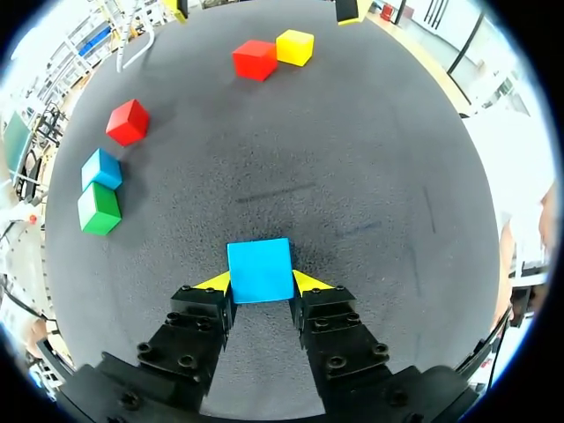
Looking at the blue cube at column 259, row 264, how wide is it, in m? 0.030 meters, roughly.
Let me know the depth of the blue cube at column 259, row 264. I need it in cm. Somewhere near 8.5 centimeters.
